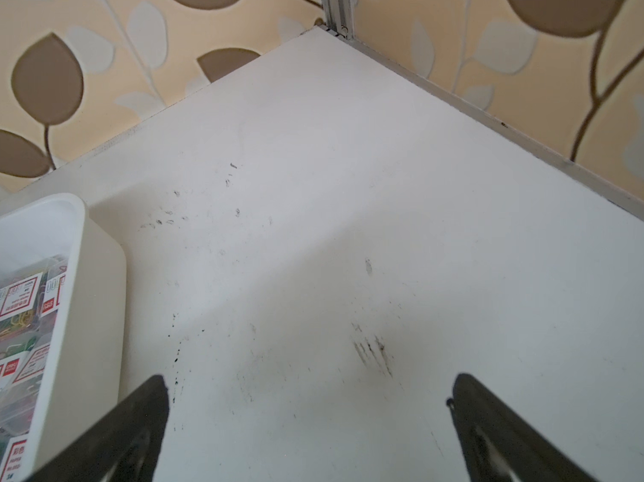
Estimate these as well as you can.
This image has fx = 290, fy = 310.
Moving straight along its axis, the tool tip reaches the level of the white storage box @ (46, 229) after 183 millimeters.
The white storage box is positioned to the gripper's left.
